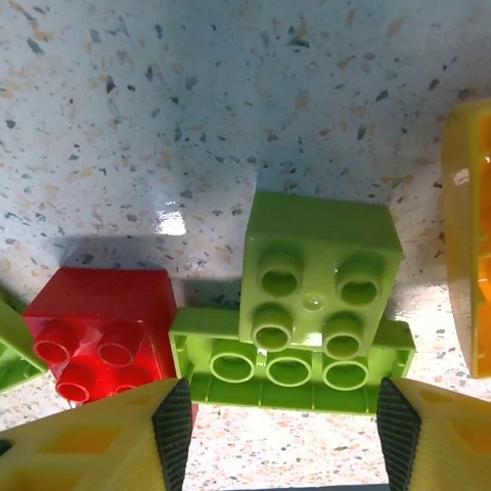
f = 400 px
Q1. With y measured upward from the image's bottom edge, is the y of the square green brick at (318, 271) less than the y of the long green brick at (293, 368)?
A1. no

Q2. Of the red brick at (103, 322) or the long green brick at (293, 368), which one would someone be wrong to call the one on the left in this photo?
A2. the long green brick

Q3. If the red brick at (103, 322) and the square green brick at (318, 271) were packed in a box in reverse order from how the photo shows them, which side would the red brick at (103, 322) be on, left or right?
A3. right

